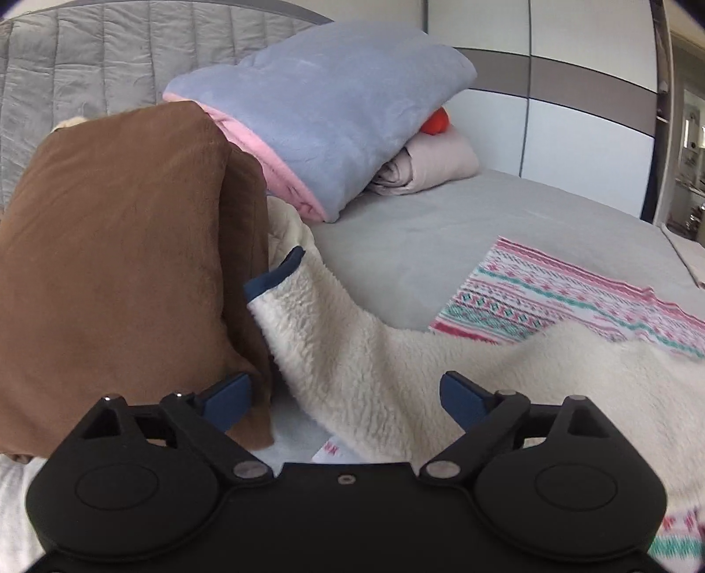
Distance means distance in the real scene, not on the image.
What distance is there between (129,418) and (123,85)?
2.749ft

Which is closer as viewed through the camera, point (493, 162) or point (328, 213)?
point (328, 213)

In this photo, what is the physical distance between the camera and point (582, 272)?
434 millimetres

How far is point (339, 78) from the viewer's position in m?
0.542

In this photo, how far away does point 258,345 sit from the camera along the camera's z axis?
0.168 meters

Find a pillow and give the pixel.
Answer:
(119, 265)

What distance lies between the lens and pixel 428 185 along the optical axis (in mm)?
773

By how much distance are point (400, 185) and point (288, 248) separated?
19.47 inches

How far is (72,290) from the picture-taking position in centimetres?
13.1

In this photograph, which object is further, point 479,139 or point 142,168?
point 479,139

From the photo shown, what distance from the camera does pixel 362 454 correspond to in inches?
6.77

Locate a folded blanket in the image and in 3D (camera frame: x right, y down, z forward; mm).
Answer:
[335, 110], at (-18, -332, 515)

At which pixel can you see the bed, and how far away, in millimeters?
(423, 229), 543 millimeters

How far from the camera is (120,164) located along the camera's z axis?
0.183 metres

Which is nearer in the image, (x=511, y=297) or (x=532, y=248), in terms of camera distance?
(x=511, y=297)

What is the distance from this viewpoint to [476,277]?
0.399 metres

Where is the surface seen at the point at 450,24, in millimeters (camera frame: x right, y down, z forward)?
(689, -1798, 1513)

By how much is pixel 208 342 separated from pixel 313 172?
427 millimetres

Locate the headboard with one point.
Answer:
[88,57]

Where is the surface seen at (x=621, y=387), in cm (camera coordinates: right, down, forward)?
(23.8, 7.7, 20.0)

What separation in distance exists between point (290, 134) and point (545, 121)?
181.2cm
